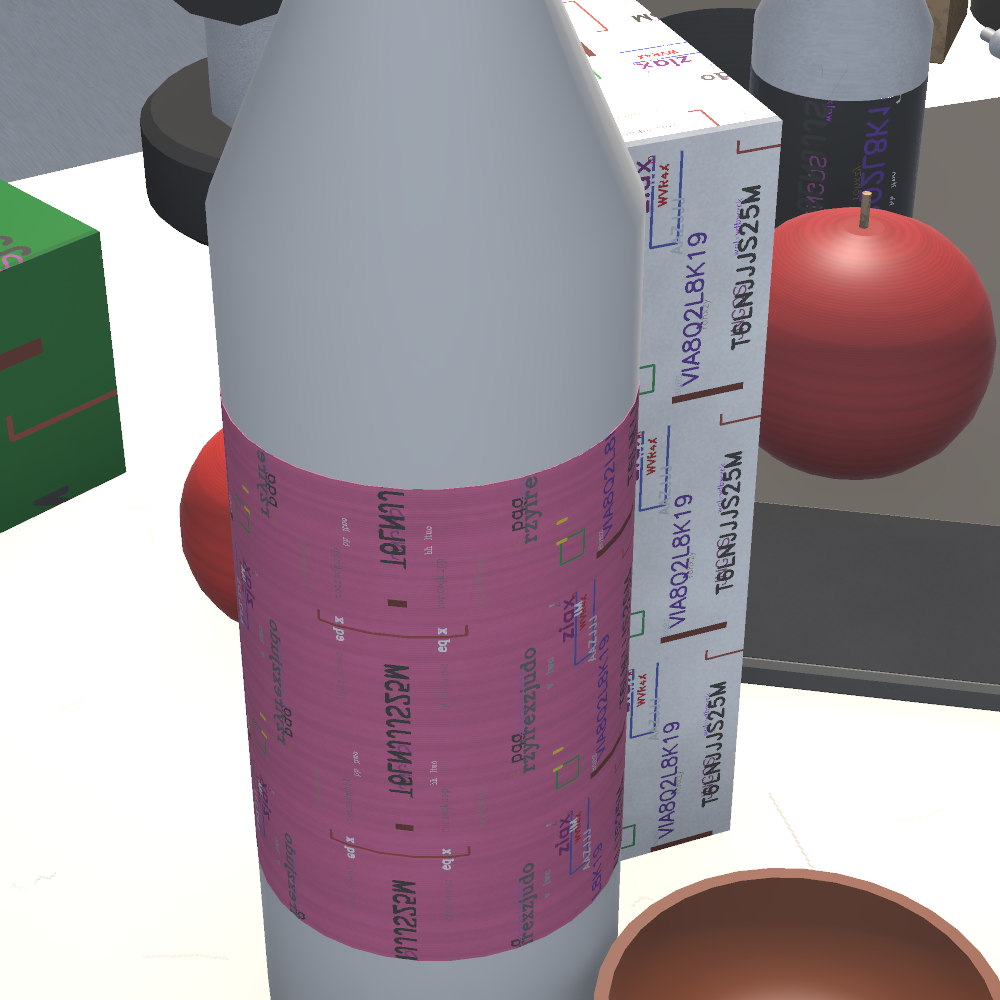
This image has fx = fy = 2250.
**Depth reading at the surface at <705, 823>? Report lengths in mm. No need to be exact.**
From the viewpoint of this photo, the surface at <705, 823> is 523mm away.

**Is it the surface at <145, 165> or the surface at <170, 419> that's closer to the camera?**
In this photo, of the surface at <145, 165> and the surface at <170, 419>, the one closer to the camera is the surface at <170, 419>.

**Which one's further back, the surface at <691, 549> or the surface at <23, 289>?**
Ranking the surface at <691, 549> and the surface at <23, 289> by depth, the farther comes out as the surface at <23, 289>.

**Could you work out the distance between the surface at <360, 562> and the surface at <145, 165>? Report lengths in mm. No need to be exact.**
A straight line from the surface at <360, 562> to the surface at <145, 165> would be 429mm long.

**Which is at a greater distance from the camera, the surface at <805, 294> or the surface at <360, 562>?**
Between the surface at <805, 294> and the surface at <360, 562>, the greater distance from the camera belongs to the surface at <805, 294>.

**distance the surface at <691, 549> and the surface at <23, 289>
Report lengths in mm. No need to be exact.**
Between the surface at <691, 549> and the surface at <23, 289>, the distance is 220mm.

